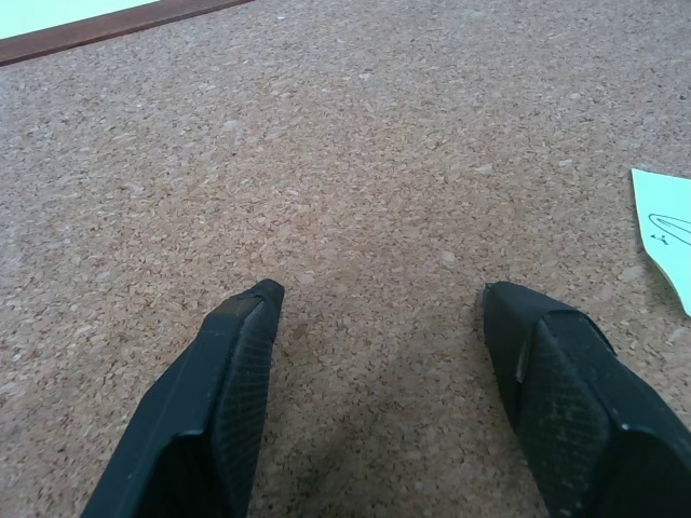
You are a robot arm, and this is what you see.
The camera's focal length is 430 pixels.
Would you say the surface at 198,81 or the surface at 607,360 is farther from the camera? The surface at 198,81
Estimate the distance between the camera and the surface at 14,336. Roughly 0.100 metres
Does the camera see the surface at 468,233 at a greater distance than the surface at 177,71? No
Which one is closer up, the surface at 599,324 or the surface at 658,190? The surface at 599,324
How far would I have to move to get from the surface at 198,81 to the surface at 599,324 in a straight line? Roughly 0.152 metres
